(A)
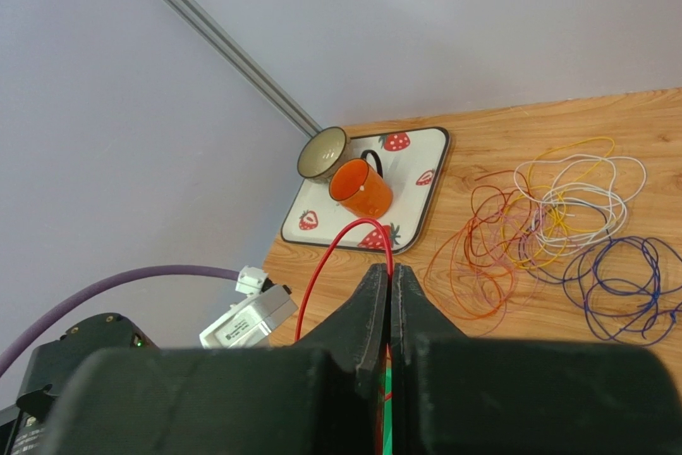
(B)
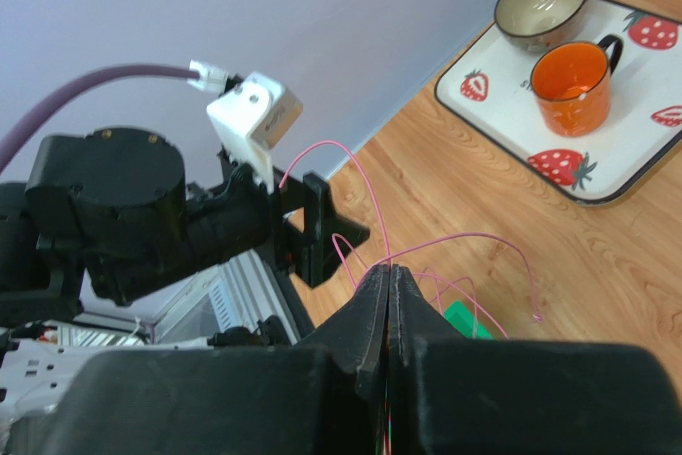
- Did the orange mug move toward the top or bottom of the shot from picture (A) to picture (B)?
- Top.
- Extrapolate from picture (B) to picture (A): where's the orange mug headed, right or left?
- Left.
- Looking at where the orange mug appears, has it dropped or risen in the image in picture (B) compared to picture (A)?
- Risen.
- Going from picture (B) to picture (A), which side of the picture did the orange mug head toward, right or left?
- Left.
